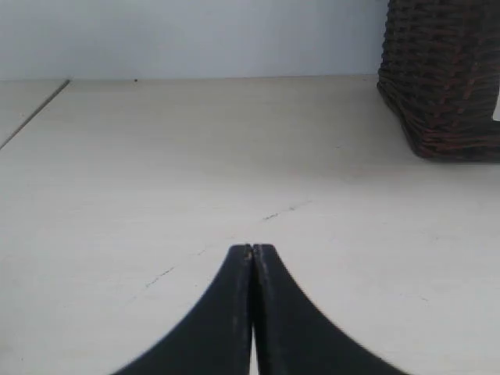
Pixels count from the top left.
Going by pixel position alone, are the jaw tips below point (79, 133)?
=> yes
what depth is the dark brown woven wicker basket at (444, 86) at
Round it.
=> 40 centimeters
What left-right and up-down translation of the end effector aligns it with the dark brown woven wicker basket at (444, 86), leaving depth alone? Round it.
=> 20 centimeters to the right, 1 centimeter up
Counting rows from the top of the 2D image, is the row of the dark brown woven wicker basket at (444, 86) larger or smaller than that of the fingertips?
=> smaller
